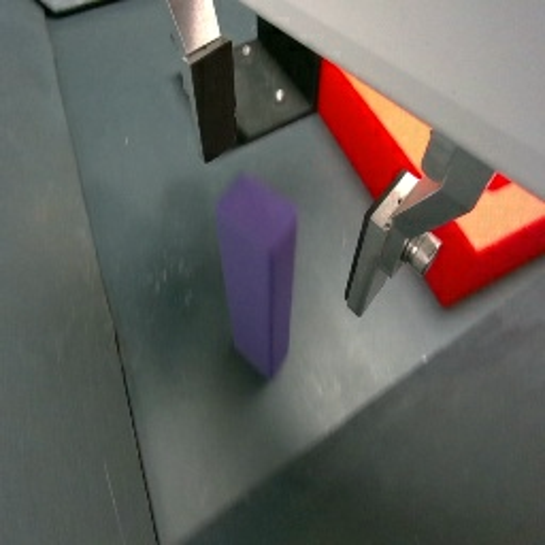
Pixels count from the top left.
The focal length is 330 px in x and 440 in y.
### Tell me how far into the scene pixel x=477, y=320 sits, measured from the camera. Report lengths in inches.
9.0 inches.

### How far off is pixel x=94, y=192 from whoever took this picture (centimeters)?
29.0 centimeters.

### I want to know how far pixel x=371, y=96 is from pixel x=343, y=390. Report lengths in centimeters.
17.2 centimeters.

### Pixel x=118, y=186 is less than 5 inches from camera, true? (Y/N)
N.

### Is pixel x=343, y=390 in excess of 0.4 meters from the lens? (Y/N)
N.

